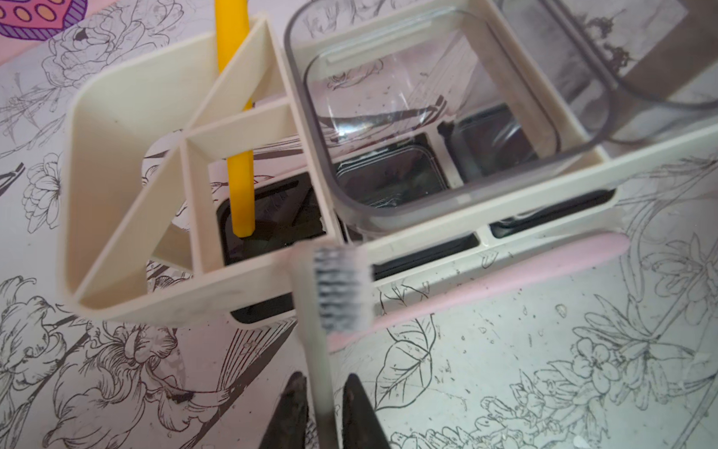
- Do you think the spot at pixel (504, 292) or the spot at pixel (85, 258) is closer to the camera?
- The spot at pixel (85, 258) is closer.
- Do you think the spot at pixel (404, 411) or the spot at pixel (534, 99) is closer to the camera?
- The spot at pixel (534, 99) is closer.
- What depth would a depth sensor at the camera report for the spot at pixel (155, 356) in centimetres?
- Roughly 16.5 cm.
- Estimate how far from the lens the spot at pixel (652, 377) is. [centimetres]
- Roughly 16.2 cm from the viewpoint.
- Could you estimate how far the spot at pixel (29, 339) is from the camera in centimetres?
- That's 16.8 cm.
